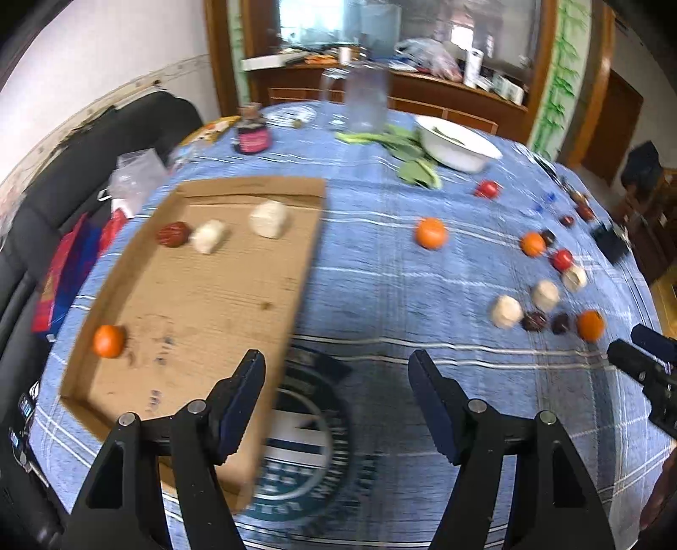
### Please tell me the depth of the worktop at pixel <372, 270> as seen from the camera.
~237 mm.

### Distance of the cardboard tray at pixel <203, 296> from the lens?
~216 mm.

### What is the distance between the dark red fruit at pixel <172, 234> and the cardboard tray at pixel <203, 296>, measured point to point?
~90 mm.

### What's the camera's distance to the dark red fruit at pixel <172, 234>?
~239 mm.

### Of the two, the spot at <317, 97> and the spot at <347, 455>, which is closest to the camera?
The spot at <347, 455>.

